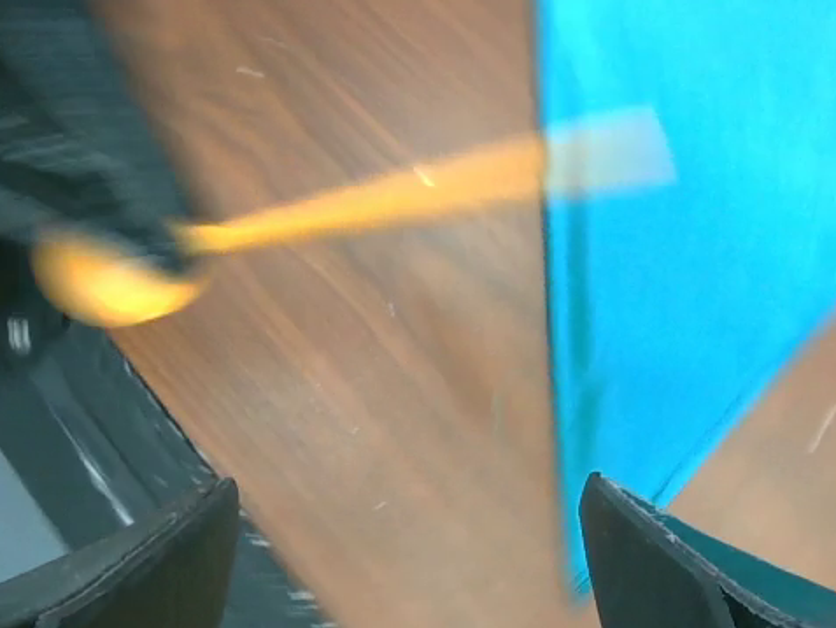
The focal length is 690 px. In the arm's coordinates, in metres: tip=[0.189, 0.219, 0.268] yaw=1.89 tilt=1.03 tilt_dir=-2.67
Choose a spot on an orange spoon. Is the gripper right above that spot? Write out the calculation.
Orange spoon: at (616, 151)
Spot straight below the gripper: (519, 499)
Offset right in the picture ≈ 0.062 m
Offset up in the picture ≈ 0.203 m
Picture right, in the arm's axes = (cos(yaw), sin(yaw)) = (cos(1.89), sin(1.89)) = (-0.314, 0.949)
Picture up, in the arm's axes = (-sin(yaw), cos(yaw)) = (-0.949, -0.314)
Move = offset right × picture right + offset up × picture up = 0.062 × (-0.314, 0.949) + 0.203 × (-0.949, -0.314) = (-0.212, -0.005) m
Target = tip + move = (0.189, 0.219) + (-0.212, -0.005) = (-0.023, 0.214) m
Length of the move = √((-0.212)² + (-0.005)²) = 0.212 m
Lined up (within 0.02 m)? 0.212 ≥ 0.02, so no
